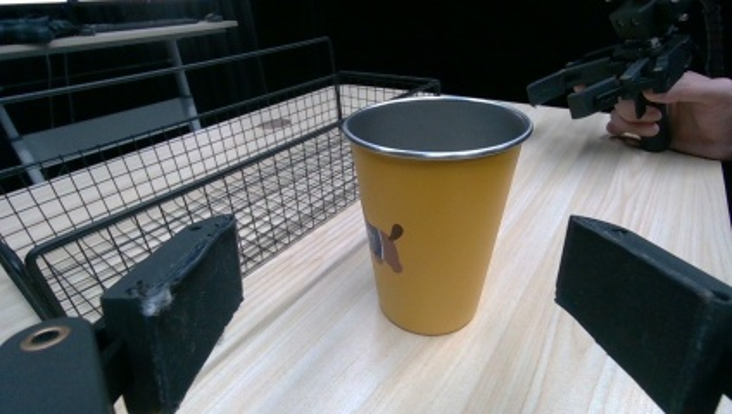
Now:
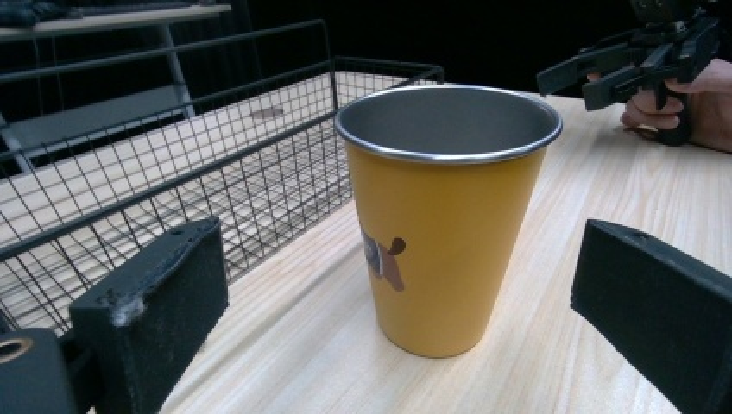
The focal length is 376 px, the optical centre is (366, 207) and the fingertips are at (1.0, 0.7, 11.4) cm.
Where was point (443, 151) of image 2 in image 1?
[434, 149]
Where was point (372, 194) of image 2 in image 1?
[374, 187]
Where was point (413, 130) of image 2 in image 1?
[410, 133]
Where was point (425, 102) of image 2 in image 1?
[420, 111]
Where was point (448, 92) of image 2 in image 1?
[439, 102]
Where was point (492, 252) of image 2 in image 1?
[477, 237]
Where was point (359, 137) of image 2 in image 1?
[364, 139]
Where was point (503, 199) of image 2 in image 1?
[485, 190]
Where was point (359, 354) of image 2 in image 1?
[364, 332]
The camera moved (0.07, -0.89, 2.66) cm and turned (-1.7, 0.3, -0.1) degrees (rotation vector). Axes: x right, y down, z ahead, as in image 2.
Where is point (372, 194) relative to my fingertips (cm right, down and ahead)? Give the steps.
Match in image 1: (374, 187)
Lens distortion: small
Corrected for the turn = (374, 187) rotated by (1.7, -0.3, 0.1) degrees = (372, 176)
Parallax in y = 176 - 194 = -18 px
Pixels from centre = 176 - 207 = -31 px
Depth = (focal length * move down - pixels from centre * move ahead) / parallax = (376 * (-0.89) - (-31) * 2.66) / (-18) = (-334.64 - (-82.46)) / (-18) = -252.18 / (-18) = 14.0 cm
Right of the camera = (x - centre x) * depth / focal length = (372 - 366) * 14.0 / 376 = 0.2 cm
Down from the camera = (y - centre y) * depth / focal length = (194 - 207) * 14.0 / 376 = -0.5 cm
Offset = (right, down, depth) - fingertips = (0.2, -0.5, 14.0) - (1.0, 0.7, 11.4) = (-0.8, -1.2, 2.6) cm
Would the fingertips close on that exact spot? no
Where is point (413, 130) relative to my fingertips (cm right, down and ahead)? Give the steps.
Match in image 1: (410, 133)
Lens distortion: small
Corrected for the turn = (410, 133) rotated by (1.7, -0.3, 0.1) degrees = (408, 121)
Parallax in y = 121 - 130 = -9 px, too small to triangulate
Depth by eye ~ 18.6 cm
Right of the camera = (x - centre x) * depth / focal length = (413 - 366) * 18.6 / 376 = 2.3 cm
Down from the camera = (y - centre y) * depth / focal length = (130 - 207) * 18.6 / 376 = -3.8 cm
Offset = (right, down, depth) - fingertips = (2.3, -3.8, 18.6) - (1.0, 0.7, 11.4) = (1.3, -4.5, 7.2) cm
Would the fingertips close on that exact spot? no
